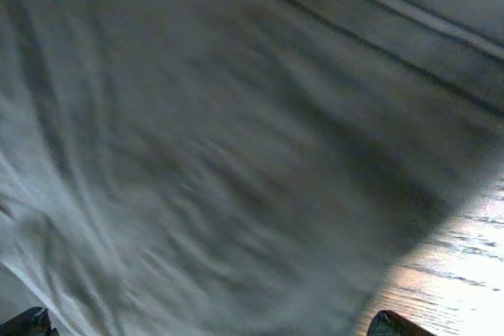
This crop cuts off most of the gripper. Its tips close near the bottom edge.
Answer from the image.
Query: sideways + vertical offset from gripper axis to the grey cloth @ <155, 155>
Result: Shift 2.1 cm to the left and 2.4 cm up.
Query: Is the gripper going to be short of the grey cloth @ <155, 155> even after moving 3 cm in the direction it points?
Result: yep
